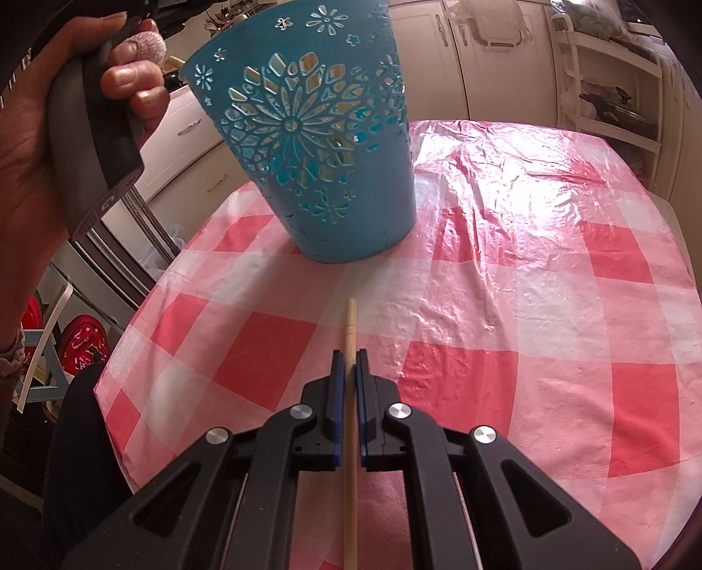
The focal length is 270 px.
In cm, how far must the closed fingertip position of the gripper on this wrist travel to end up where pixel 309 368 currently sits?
2.5

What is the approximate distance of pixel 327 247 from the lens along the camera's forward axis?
173mm

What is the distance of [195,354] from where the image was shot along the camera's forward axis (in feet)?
0.555

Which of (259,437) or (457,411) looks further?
(457,411)

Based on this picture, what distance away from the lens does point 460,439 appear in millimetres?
72

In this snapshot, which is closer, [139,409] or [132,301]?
[139,409]

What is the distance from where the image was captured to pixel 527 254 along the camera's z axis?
13.9cm

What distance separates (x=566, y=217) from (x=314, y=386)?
0.200 m

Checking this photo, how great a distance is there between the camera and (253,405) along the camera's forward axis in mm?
131

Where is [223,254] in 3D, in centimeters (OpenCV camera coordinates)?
(-12.6, -3.9, 24.5)

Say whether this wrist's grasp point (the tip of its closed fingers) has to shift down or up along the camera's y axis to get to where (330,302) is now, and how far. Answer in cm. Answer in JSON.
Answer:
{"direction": "up", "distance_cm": 3.1}

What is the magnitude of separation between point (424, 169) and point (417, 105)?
0.935 metres

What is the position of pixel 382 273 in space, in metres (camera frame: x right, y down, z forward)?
(0.020, -0.013, 0.166)

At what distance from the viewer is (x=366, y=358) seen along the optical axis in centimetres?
11.5

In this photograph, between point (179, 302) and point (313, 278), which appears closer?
point (313, 278)

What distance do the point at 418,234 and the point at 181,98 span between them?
4.290 feet

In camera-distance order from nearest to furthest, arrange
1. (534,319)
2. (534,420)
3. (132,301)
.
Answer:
(534,420), (534,319), (132,301)

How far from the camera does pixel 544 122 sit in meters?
0.664

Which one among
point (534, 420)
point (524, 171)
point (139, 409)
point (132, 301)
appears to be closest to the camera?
point (534, 420)

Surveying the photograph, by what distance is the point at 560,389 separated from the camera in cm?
8.7

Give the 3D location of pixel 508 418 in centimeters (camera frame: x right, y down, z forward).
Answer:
(6.6, 5.2, 9.0)

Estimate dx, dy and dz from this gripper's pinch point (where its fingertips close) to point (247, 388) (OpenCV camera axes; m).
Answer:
(-0.060, 0.018, 0.011)

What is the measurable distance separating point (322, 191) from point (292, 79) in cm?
6.4

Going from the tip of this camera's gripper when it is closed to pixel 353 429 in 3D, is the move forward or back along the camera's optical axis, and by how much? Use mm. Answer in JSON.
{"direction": "back", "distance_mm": 21}

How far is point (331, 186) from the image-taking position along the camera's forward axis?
0.444 ft

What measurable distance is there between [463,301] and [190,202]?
1.276 metres

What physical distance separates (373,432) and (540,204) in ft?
0.646
